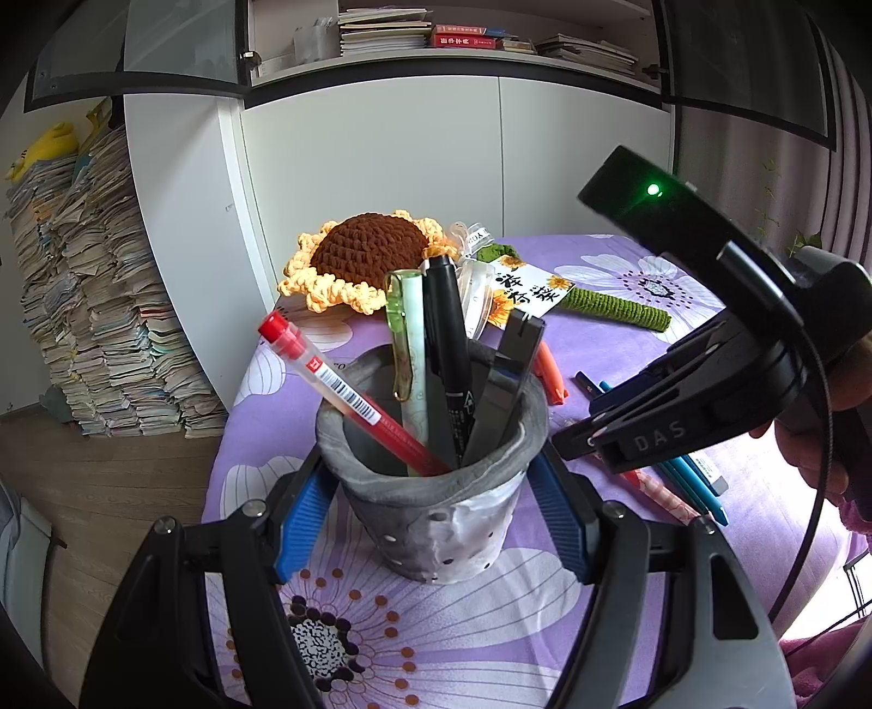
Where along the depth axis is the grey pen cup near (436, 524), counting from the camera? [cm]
~8.4 cm
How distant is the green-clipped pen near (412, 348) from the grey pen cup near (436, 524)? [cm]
~5.5 cm
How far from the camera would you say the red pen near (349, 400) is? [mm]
~97 mm
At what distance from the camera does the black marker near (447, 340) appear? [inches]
~4.3 in
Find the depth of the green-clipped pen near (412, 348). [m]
~0.108 m
